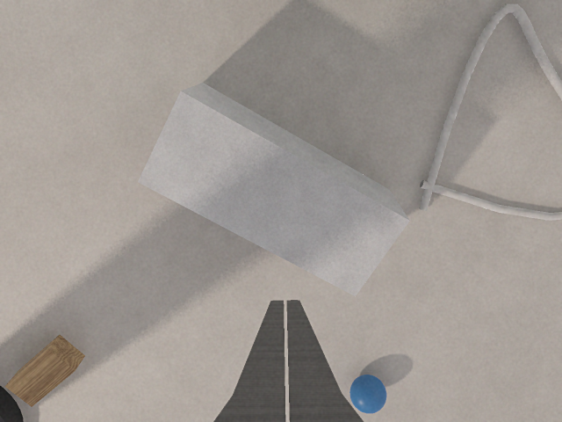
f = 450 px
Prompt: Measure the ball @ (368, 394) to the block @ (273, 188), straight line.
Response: About 171 millimeters.

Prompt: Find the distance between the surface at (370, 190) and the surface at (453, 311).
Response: Just about 125 millimeters.

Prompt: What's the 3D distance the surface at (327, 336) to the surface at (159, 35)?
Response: About 223 millimeters apart.

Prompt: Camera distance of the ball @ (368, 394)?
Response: Looks like 309 millimeters.

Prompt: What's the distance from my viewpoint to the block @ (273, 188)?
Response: About 228 millimeters.

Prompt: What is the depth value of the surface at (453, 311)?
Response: About 311 millimeters from the camera.

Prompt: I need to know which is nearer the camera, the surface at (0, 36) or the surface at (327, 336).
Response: That's the surface at (0, 36).

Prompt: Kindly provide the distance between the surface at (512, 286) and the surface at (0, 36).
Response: Close to 352 millimeters.

